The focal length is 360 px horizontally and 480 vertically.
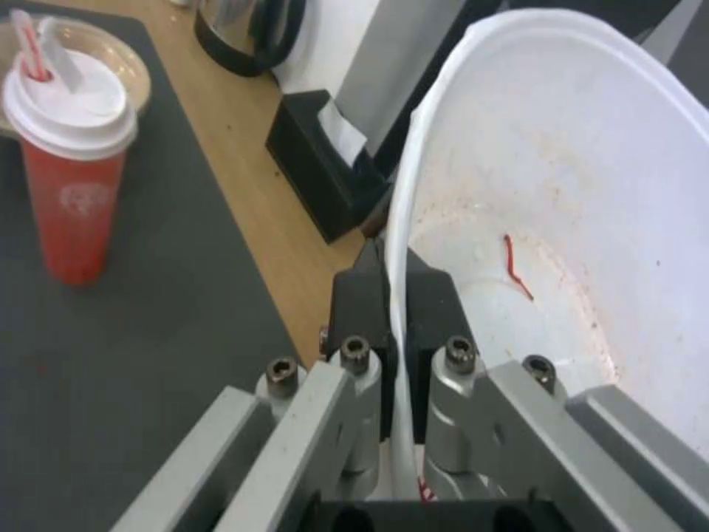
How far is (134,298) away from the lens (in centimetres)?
44.5

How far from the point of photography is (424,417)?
0.099 meters

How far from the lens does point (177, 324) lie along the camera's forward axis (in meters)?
0.461

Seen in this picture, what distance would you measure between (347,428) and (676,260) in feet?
0.643

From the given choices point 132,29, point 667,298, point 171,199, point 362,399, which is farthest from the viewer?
point 132,29

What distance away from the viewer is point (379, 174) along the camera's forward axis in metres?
0.695

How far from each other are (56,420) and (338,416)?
0.417 meters

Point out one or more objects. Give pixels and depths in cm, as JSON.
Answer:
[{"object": "bowl", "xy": [577, 170], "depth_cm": 19.1}]

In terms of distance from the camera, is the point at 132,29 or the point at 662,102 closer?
the point at 662,102

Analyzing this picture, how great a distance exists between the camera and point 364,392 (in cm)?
8.7

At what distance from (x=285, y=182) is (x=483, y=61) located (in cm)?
57.3

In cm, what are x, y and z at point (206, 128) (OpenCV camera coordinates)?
(-26.5, -18.2, 63.7)

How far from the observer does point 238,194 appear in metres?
0.612

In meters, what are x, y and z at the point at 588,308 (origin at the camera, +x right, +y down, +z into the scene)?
(0.137, 0.019, 0.209)

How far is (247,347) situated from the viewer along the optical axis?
1.636 ft

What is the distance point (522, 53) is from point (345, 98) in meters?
0.619

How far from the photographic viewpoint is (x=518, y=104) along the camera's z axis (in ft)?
0.564

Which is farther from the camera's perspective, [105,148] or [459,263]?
[105,148]
